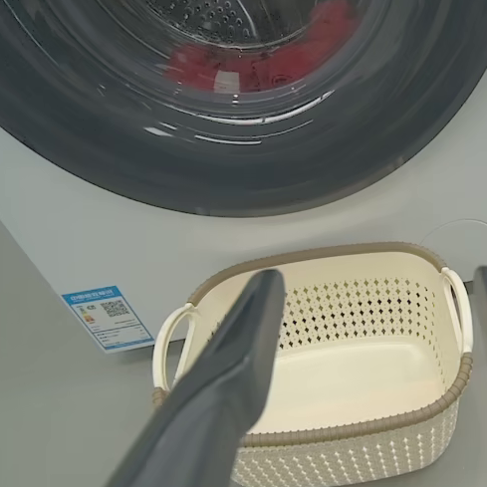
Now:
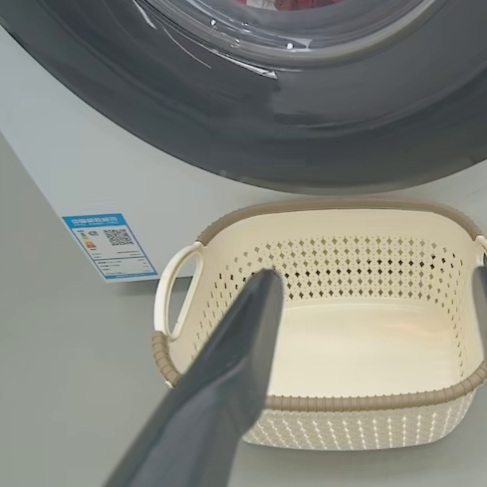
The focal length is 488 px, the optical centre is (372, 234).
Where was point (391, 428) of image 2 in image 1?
[382, 455]
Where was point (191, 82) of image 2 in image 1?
[171, 160]
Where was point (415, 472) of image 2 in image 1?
out of view
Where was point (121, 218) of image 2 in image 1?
[116, 290]
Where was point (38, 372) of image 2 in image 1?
[46, 448]
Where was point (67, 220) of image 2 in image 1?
[66, 297]
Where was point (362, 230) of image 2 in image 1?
[340, 276]
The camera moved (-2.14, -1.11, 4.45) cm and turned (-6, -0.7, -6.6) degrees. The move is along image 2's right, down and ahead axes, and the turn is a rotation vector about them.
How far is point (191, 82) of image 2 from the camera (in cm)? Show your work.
In image 1: (171, 160)
Lens distortion: small
Corrected for the turn = (171, 160) rotated by (6, 0.7, 6.6) degrees = (186, 84)
Disparity in x = 186 - 191 = -5 px, too small to triangulate
Depth by eye ≈ 38.5 cm
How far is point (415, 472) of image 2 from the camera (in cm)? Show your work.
In image 1: out of view, so can't triangulate
Depth by eye ≈ 44.8 cm
